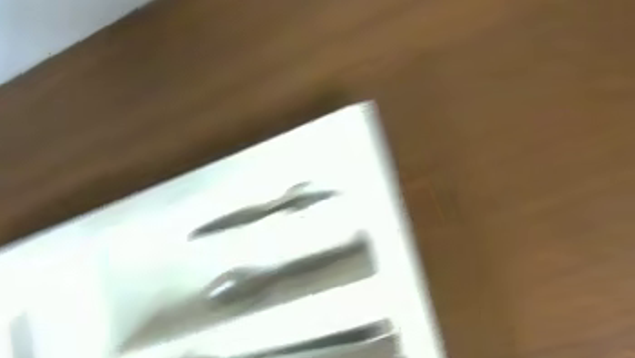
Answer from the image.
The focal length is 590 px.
1. Distance of point 438,8 from the lens? Measure in m. A rough figure will do.
It's about 0.44 metres away.
2. For this image, is point 274,0 less than 0.4 metres away from the camera?
no
3. How far away from the viewer does point 158,268 sit? Measure in m. A rough figure will do.
Estimated at 0.52 metres.
4. Could you tell me how far apart point 530,351 and point 164,64 really are? Measure in m. A rough figure will do.
That's roughly 0.39 metres.
5. Distance from camera to point 120,277 minus distance to point 530,351: what is it? Measure in m. A rough figure will do.
Point 120,277 is farther by 0.14 metres.
